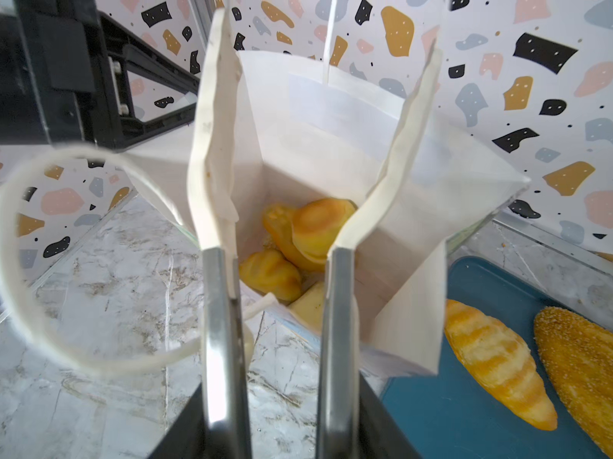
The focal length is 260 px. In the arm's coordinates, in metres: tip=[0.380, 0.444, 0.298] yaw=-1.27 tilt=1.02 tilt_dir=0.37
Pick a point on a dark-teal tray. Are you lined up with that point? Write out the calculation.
Dark-teal tray: at (459, 417)
Spot straight below the gripper: (305, 389)
Gap right in the picture ≈ 0.175 m
Gap up in the picture ≈ -0.028 m
Picture right, in the arm's axes = (cos(yaw), sin(yaw)) = (cos(-1.27), sin(-1.27)) = (0.296, -0.955)
Picture up, in the arm's axes = (-sin(yaw), cos(yaw)) = (0.955, 0.296)
Move = gap right × picture right + gap up × picture up = 0.175 × (0.296, -0.955) + (-0.028) × (0.955, 0.296) = (0.025, -0.175) m
Goal = tip + move = (0.380, 0.444) + (0.025, -0.175) = (0.405, 0.269) m
Distance to move = √(0.025² + (-0.175)²) = 0.177 m
Lined up (within 0.02 m)? 0.177 ≥ 0.02, so no
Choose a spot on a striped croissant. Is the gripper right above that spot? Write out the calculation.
Striped croissant: at (498, 362)
Spot straight below the gripper: (305, 389)
Gap right in the picture ≈ 0.211 m
Gap up in the picture ≈ 0.021 m
Picture right, in the arm's axes = (cos(yaw), sin(yaw)) = (cos(-1.27), sin(-1.27)) = (0.296, -0.955)
Picture up, in the arm's axes = (-sin(yaw), cos(yaw)) = (0.955, 0.296)
Move = gap right × picture right + gap up × picture up = 0.211 × (0.296, -0.955) + 0.021 × (0.955, 0.296) = (0.083, -0.195) m
Goal = tip + move = (0.380, 0.444) + (0.083, -0.195) = (0.463, 0.249) m
Distance to move = √(0.083² + (-0.195)²) = 0.212 m
Lined up (within 0.02 m)? 0.212 ≥ 0.02, so no
